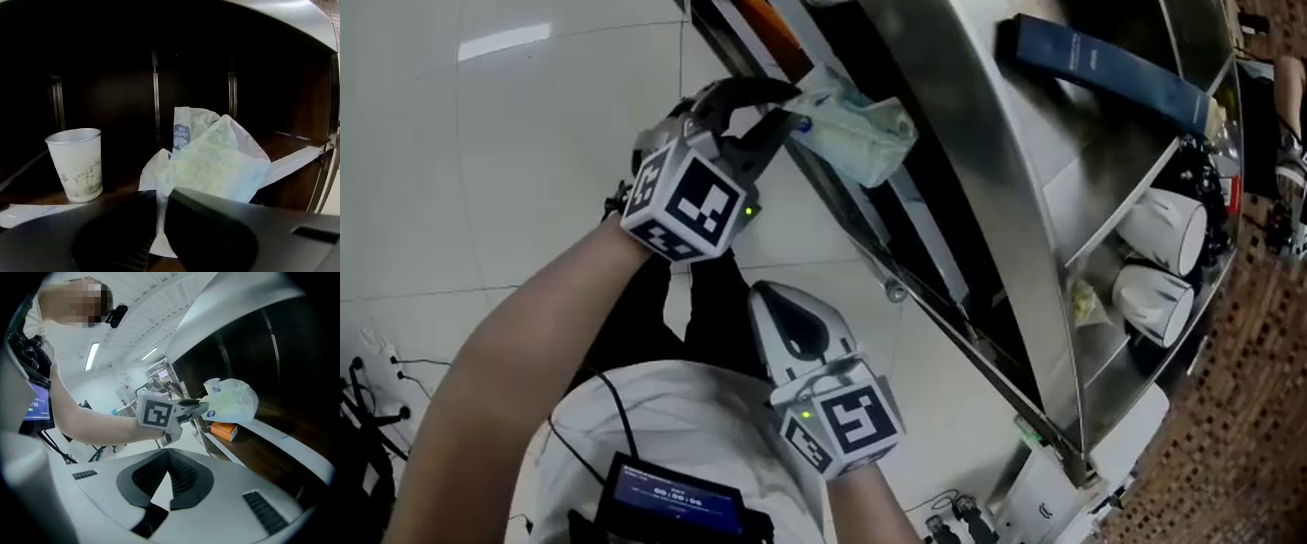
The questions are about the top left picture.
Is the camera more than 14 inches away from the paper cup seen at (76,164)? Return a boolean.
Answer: False
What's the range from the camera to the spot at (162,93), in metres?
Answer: Roughly 0.524 metres.
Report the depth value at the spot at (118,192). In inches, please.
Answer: About 8.1 inches.
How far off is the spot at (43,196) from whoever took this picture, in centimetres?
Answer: Looks like 17.9 centimetres.
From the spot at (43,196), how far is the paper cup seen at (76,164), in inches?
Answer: Somewhere around 4.0 inches.
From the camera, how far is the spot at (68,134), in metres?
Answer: 0.190 metres, roughly.
